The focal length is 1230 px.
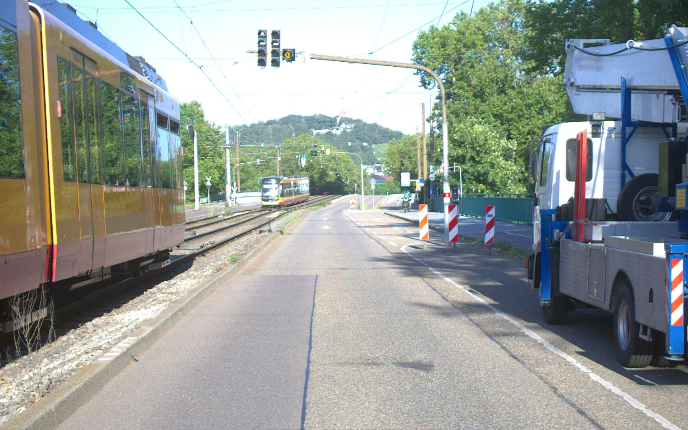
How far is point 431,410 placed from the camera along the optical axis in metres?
8.80

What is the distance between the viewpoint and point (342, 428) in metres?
8.09

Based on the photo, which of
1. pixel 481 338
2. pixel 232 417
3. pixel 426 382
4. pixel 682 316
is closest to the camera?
pixel 232 417

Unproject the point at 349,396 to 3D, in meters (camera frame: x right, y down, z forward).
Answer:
(0.06, 1.40, 9.33)

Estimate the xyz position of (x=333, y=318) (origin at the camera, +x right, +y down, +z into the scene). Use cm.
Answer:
(-10, 131, 1502)

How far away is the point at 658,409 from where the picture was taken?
353 inches

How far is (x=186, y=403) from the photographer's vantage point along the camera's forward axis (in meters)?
8.95

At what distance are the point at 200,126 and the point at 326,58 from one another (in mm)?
12197

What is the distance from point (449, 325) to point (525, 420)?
599 cm

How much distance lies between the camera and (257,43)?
36.1 meters

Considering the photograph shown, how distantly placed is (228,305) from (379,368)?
20.2 feet

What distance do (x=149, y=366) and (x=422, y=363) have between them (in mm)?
2490

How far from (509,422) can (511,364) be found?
2.78 meters

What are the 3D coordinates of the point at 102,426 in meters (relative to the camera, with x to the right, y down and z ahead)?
(-1.57, 1.41, 8.08)

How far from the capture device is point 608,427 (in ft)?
27.1

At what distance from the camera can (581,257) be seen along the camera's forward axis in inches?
517

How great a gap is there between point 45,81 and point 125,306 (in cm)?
534

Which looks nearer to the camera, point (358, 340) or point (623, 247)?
point (623, 247)

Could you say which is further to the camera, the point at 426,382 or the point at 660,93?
the point at 660,93

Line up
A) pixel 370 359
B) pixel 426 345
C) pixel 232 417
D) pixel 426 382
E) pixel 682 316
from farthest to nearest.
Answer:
pixel 426 345
pixel 370 359
pixel 426 382
pixel 682 316
pixel 232 417

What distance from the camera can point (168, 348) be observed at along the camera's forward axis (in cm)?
1209

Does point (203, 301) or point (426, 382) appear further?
point (203, 301)

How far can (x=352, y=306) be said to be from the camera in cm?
1676
